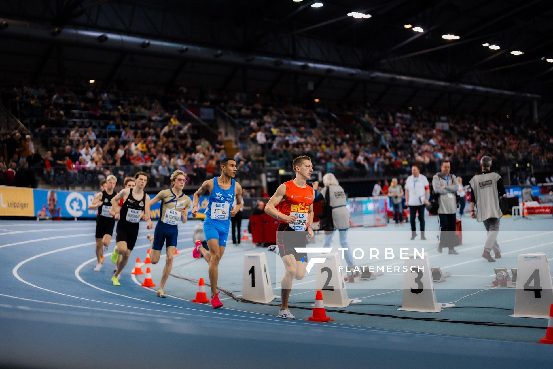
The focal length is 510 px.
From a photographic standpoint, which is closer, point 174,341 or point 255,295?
point 174,341

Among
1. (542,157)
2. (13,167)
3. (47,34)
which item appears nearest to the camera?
(13,167)

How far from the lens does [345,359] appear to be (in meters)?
1.90

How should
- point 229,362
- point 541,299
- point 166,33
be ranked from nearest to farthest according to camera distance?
point 229,362 < point 541,299 < point 166,33

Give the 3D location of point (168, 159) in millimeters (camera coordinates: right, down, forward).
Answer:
(-4803, -1106, 22766)

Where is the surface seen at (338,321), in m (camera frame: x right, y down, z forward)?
(0.73, 1.61, 6.04)

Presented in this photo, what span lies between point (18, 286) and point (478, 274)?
7205mm

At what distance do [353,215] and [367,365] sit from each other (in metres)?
19.1

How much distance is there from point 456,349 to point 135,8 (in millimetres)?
30581

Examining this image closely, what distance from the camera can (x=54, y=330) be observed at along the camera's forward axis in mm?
1975

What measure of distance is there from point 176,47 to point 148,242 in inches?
599

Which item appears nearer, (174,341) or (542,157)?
(174,341)

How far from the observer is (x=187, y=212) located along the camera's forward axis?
29.1ft

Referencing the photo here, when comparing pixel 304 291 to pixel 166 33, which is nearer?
pixel 304 291

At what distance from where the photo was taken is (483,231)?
16.3 meters

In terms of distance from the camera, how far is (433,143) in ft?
126

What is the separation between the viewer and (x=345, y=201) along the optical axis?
31.2ft

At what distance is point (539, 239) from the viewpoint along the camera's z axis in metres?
13.3

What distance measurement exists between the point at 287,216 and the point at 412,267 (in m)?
1.70

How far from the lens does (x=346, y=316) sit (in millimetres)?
6316

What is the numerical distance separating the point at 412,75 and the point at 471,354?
4301cm

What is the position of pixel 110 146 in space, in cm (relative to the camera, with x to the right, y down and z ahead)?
(-714, -165, 2203)

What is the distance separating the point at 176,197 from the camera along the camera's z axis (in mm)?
8703
